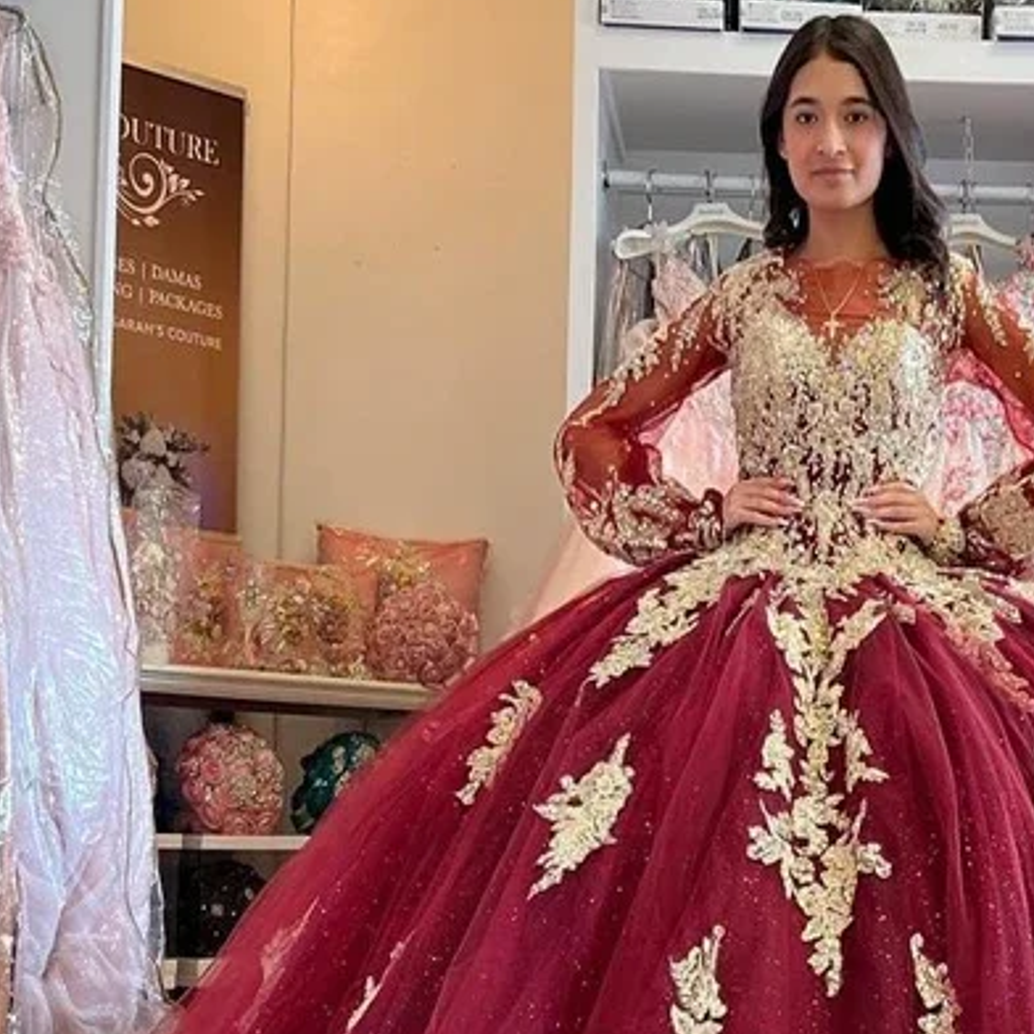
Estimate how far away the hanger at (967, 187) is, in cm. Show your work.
Edge pixels: (961, 119), (1016, 254)
Real span ≈ 24.6 cm
Span in pixels = √((1016 - 961)² + (254 - 119)²) = 146 px
Focal length ≈ 1960 px
Distance from the camera = focal length · real span / span in pixels = 1960 · 24.6 / 146 = 330.2 cm
